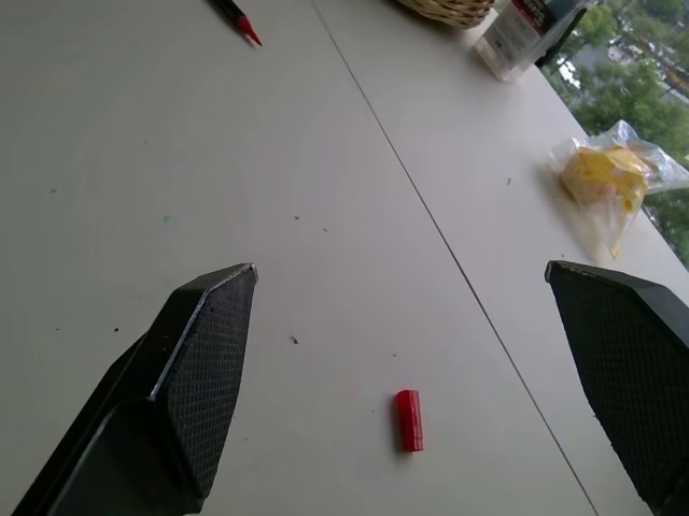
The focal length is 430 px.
* **nearer the camera, pixel (678,482) or pixel (342,416):** pixel (678,482)
* **closer to viewer pixel (389,80) vs pixel (155,372):** pixel (155,372)
* **pixel (606,426) z distance from camera:** 8 cm
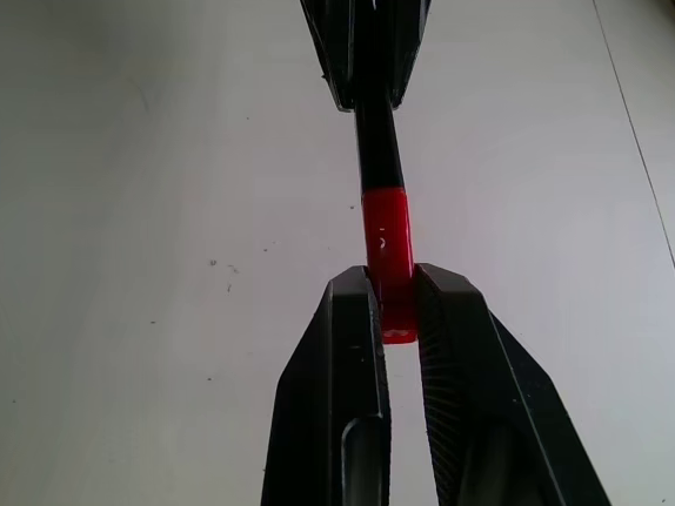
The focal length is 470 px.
* **nearer the camera, pixel (329,363) or pixel (408,338):** pixel (329,363)
* **closer to viewer pixel (373,350) vs pixel (625,188):** pixel (373,350)
* **pixel (340,318) z distance from camera:** 7 cm
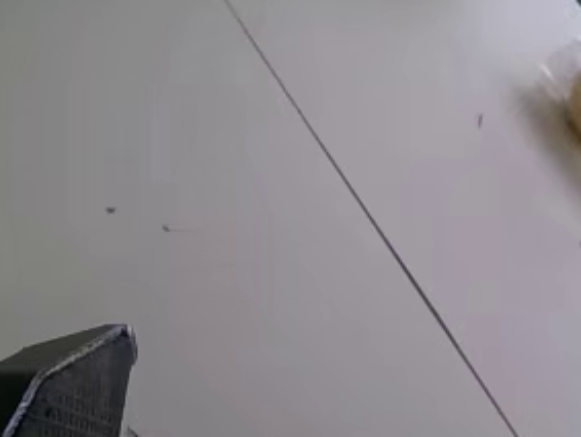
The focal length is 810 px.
* **nearer the camera, pixel (103,413) or pixel (68,284):** pixel (103,413)
* **closer to viewer pixel (68,353) vs pixel (222,249):** pixel (68,353)
* **pixel (358,292) z distance from camera:** 29 cm
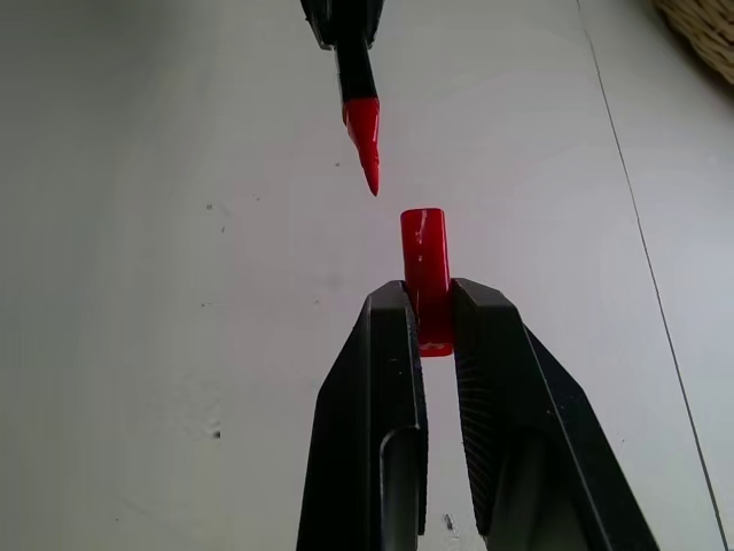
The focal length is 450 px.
* **nearer the camera, pixel (385,302) or pixel (681,300):** pixel (385,302)
* **closer to viewer pixel (416,365) vs pixel (627,217):** pixel (416,365)
* **pixel (423,312) z distance from camera:** 10 cm
